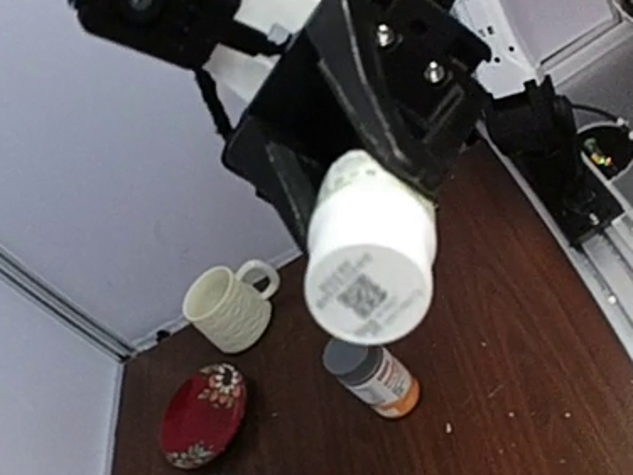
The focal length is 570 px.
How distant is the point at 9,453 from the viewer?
0.68 metres

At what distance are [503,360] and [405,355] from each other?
0.384ft

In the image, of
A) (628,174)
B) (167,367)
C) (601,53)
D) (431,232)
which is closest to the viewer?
(431,232)

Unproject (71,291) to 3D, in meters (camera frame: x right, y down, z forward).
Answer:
(-0.427, 0.095, 0.929)

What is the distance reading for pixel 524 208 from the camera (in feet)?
2.10

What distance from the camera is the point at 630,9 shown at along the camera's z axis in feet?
2.26

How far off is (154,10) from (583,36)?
74.8cm

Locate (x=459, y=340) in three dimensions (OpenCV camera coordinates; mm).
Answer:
(153, 108, 584)

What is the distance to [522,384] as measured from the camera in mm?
506

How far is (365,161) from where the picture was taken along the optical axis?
0.14 meters

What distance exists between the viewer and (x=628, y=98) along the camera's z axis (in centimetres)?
63.1

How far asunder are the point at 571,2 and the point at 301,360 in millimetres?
617

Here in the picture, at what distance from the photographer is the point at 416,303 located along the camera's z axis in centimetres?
11.2

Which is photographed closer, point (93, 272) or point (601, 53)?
point (601, 53)

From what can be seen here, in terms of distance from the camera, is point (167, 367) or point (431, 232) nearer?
point (431, 232)

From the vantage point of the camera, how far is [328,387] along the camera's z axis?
0.65m

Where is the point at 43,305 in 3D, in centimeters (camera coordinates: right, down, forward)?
(-47.4, 11.9, 90.5)

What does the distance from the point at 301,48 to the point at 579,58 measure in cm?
68.0

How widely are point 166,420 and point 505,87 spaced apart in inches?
24.02

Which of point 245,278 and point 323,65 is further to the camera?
point 245,278

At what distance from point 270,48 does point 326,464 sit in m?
0.49

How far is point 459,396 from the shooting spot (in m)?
0.54

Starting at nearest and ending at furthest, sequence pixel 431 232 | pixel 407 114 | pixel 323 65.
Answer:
pixel 431 232 < pixel 323 65 < pixel 407 114
